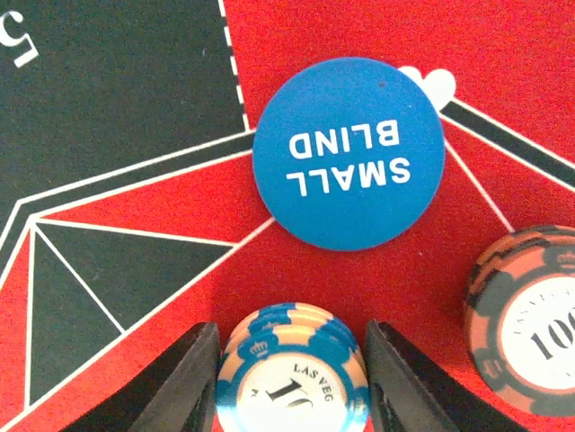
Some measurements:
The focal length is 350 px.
Tell me the distance between the camera and the surface at (336, 353). I need it in metres. Roughly is fine. Just the number.

0.08

depth of the surface at (204, 287)
I need it in metres. Roughly is fine. Just the number.

0.10

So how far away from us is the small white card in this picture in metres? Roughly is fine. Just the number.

Small white card not visible.

Give a pixel on a brown-red chip, and its distance along the optical axis in metres.

(530, 324), 0.08 meters

